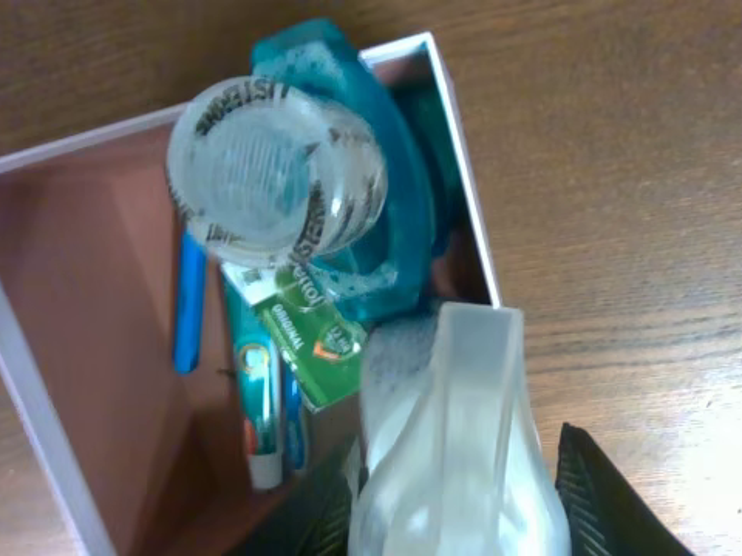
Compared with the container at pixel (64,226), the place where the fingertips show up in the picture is lower.
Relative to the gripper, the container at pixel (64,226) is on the left.
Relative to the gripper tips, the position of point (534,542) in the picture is lower.
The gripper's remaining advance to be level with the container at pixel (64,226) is 147 mm.
